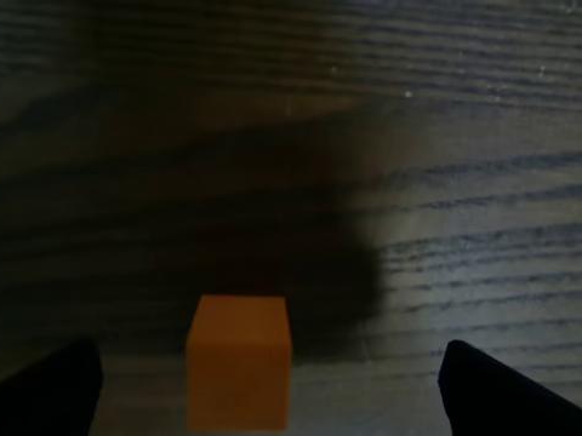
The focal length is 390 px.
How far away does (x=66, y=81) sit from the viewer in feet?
0.332

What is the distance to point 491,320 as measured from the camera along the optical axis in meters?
0.127

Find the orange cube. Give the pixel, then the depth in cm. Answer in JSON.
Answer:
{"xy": [238, 361], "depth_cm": 9.2}

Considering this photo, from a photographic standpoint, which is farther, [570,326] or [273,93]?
[570,326]

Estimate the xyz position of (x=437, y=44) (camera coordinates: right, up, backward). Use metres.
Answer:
(0.039, 0.047, -0.108)

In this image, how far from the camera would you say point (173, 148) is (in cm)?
10.7

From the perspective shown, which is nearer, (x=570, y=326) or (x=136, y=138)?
(x=136, y=138)

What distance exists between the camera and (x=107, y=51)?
0.101 meters

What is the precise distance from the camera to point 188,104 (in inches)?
4.15

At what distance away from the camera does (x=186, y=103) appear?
105mm

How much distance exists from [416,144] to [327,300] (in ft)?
0.172

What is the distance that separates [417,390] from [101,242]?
11.0 cm

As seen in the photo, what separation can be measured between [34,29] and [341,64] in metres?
0.082

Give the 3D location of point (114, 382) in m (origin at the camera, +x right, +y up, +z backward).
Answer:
(-0.056, -0.052, -0.121)

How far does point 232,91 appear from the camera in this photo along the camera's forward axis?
106 mm

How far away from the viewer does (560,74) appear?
113 mm

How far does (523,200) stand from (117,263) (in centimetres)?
12.1
